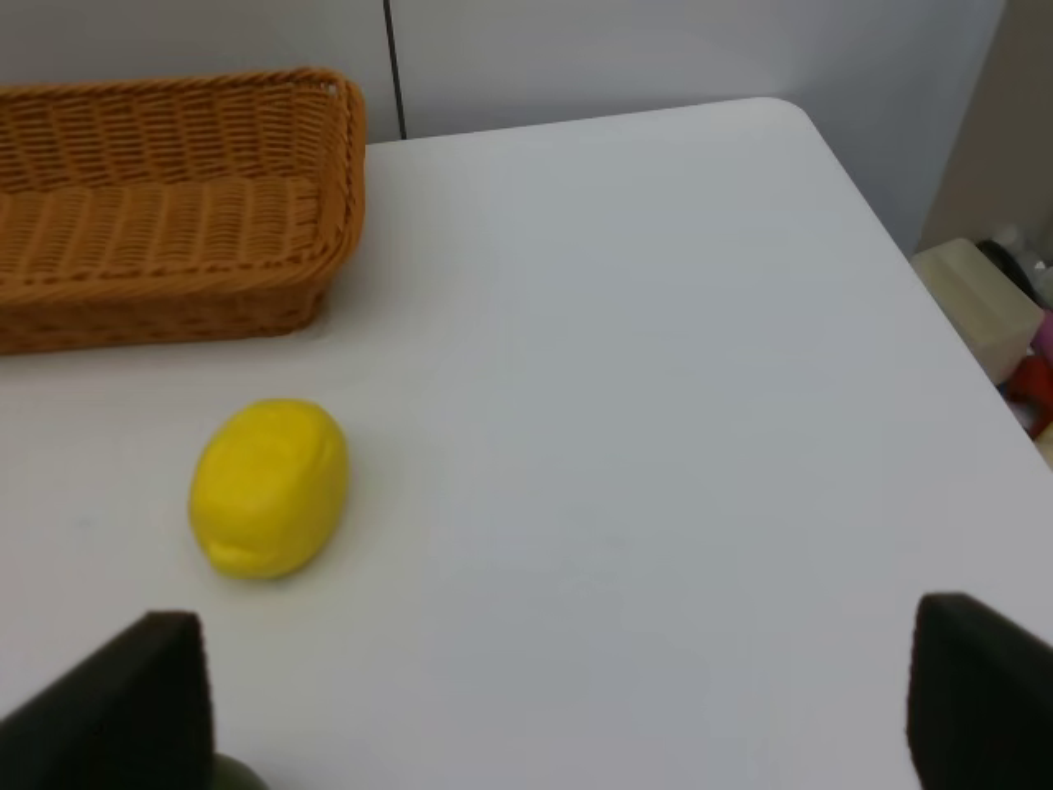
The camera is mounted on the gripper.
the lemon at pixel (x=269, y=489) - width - 6.5 centimetres
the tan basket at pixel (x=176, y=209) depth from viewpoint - 62.0 centimetres
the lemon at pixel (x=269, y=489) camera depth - 40.2 centimetres
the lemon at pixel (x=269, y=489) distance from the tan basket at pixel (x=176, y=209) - 29.0 centimetres
